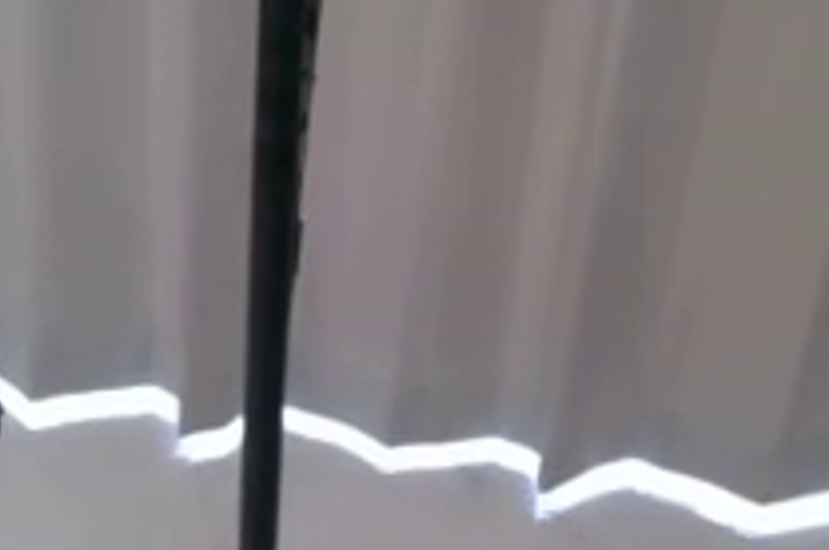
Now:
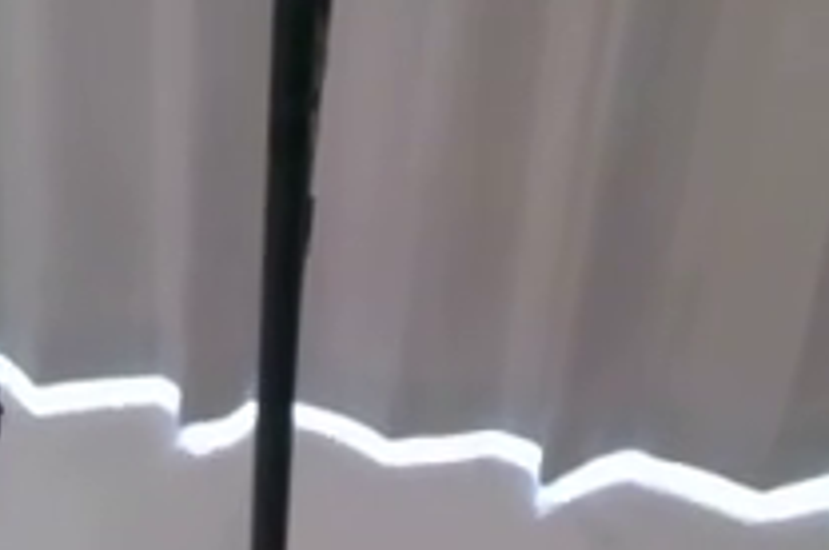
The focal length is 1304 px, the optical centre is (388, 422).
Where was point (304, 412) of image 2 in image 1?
[302, 421]
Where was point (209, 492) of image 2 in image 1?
[201, 507]
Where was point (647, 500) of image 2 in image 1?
[647, 509]
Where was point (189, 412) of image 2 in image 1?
[188, 421]
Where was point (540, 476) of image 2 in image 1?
[538, 483]
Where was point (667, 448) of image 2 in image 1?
[667, 458]
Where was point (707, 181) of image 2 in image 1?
[710, 193]
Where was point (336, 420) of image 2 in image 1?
[336, 427]
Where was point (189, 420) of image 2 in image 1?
[188, 429]
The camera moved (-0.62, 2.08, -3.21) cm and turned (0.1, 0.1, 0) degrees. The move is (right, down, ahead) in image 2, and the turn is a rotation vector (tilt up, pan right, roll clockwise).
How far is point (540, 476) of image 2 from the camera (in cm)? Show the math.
Match in image 1: (538, 483)
Lens distortion: small
With the camera's turn undone = (538, 483) rotated by (-0.1, -0.1, 0) degrees = (536, 485)
Shift in y = 485 − 476 = 9 px, too small to triangulate
Estimated depth ≈ 146.9 cm
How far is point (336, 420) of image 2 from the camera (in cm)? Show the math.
Match in image 1: (336, 427)
Lens distortion: small
With the camera's turn undone = (336, 427) rotated by (-0.1, -0.1, 0) degrees = (334, 429)
Shift in y = 429 − 420 = 9 px, too small to triangulate
Estimated depth ≈ 151.9 cm
